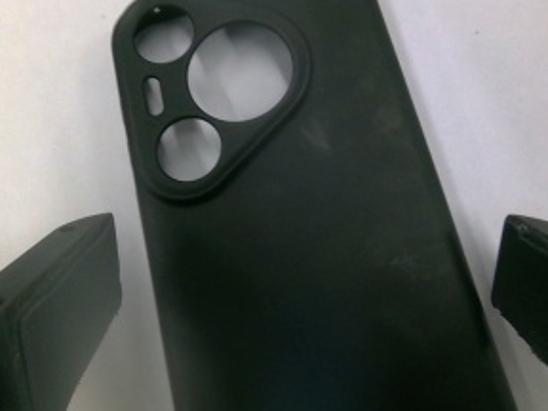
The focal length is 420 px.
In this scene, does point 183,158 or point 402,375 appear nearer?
point 402,375

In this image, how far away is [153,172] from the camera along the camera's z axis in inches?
4.33

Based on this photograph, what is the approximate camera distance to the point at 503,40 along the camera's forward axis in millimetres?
114

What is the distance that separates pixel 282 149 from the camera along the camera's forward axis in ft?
0.351

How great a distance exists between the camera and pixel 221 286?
10.4 cm

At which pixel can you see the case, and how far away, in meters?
(293,259), 0.102 meters

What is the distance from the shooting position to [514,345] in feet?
0.295

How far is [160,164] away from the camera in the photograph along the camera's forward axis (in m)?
0.117

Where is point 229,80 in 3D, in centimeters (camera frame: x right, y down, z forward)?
(-1.3, -3.7, 12.3)

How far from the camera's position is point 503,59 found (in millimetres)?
113

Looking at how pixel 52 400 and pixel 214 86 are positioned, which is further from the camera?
pixel 214 86

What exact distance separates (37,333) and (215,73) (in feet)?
0.292

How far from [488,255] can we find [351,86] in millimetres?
55

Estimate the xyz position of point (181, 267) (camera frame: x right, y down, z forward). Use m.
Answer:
(-0.024, 0.016, 0.107)

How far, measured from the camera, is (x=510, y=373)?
9.4cm

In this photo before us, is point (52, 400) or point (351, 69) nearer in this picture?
point (52, 400)

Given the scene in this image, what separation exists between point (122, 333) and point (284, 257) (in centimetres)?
5.1

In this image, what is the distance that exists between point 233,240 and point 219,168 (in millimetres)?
19
